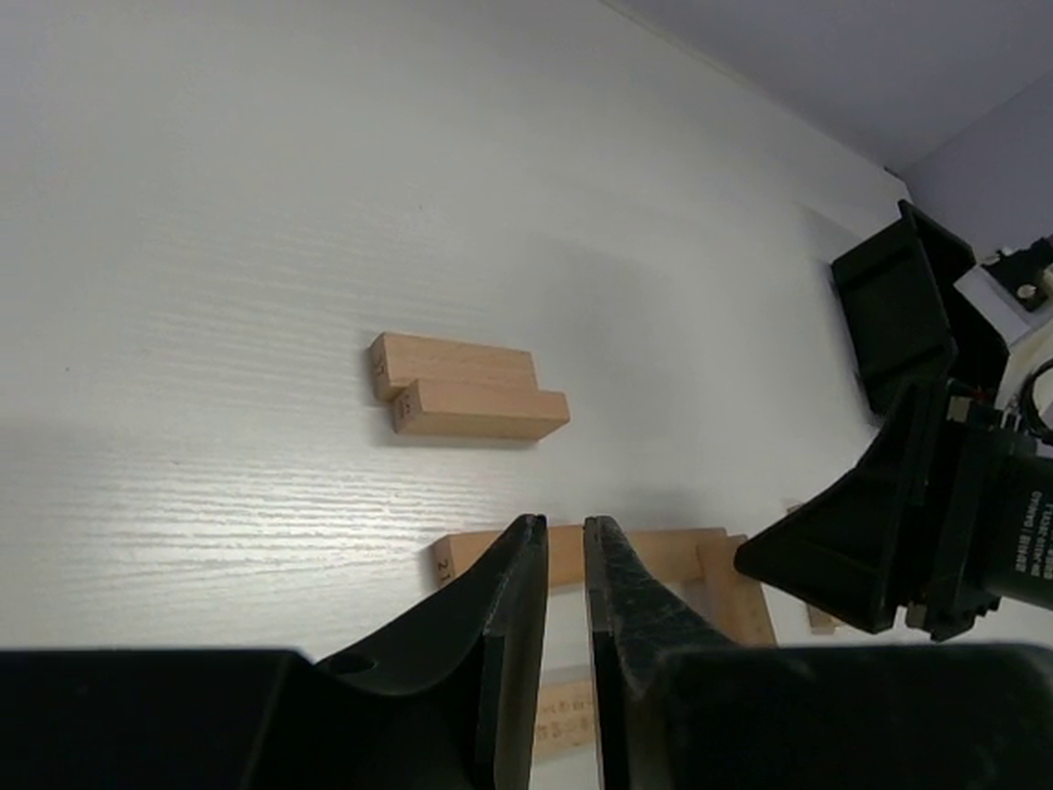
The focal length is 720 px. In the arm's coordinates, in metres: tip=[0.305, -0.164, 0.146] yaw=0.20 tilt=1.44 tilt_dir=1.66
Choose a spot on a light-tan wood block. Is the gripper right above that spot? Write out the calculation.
Light-tan wood block: at (737, 604)
Where the gripper would land: (327, 653)
Error right in the image ≈ 0.184 m
Error up in the image ≈ 0.044 m
Image right, in the arm's axes = (cos(yaw), sin(yaw)) = (cos(0.20), sin(0.20)) = (0.980, 0.199)
Image up, in the arm's axes = (-sin(yaw), cos(yaw)) = (-0.199, 0.980)
Move = error right × image right + error up × image up = 0.184 × (0.980, 0.199) + 0.044 × (-0.199, 0.980) = (0.172, 0.080) m
Goal = tip + move = (0.305, -0.164) + (0.172, 0.080) = (0.477, -0.084) m
Distance to move = √(0.172² + 0.080²) = 0.190 m
Lined up (within 0.02 m)? 0.190 ≥ 0.02, so no
